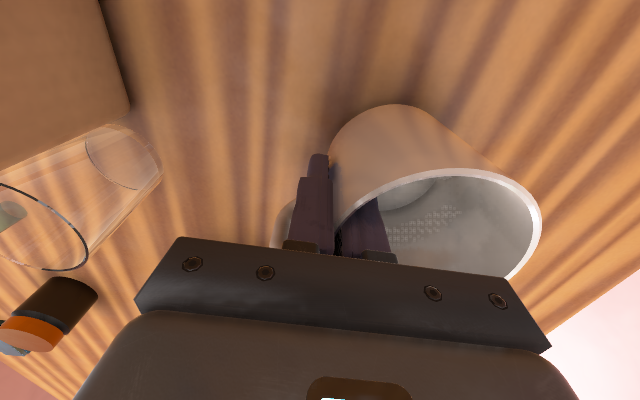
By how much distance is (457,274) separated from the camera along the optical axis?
0.229 ft

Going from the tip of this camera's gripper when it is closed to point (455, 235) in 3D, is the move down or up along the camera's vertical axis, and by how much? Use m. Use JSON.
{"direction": "down", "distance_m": 0.036}

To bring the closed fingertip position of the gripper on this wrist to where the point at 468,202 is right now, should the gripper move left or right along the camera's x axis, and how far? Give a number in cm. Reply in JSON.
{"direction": "right", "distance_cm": 8.0}

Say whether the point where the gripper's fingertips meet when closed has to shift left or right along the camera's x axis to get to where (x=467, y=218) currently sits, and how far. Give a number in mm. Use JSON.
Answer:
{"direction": "right", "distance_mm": 79}

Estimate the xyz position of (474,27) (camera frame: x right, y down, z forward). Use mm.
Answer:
(93, -103, 147)

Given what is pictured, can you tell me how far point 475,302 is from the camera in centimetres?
6.3

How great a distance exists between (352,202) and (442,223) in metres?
0.098

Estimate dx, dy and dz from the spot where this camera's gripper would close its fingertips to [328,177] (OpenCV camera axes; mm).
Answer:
(-3, 3, -26)

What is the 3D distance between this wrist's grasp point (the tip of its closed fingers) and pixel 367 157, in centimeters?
4.8

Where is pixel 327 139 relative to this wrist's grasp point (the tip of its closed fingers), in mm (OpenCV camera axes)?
(-2, -32, 39)

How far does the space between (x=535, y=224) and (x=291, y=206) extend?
125mm

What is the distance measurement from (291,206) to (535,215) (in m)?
0.124

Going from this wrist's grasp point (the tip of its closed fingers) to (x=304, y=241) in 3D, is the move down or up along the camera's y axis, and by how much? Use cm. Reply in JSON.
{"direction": "down", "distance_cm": 2.9}

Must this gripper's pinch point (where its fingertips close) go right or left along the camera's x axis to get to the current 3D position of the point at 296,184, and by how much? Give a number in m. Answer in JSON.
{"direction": "left", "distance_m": 0.028}

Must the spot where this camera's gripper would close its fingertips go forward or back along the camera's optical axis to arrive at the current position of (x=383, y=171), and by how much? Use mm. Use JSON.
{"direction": "back", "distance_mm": 61}

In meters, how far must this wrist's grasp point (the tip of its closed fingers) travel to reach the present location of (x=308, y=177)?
0.037

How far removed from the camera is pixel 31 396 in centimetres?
202.6

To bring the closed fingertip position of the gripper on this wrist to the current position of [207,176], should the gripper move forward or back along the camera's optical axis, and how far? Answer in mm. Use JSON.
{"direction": "forward", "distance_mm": 63}

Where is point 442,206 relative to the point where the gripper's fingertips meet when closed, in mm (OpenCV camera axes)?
(76, 19, 14)

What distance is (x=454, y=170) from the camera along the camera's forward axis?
0.265 feet
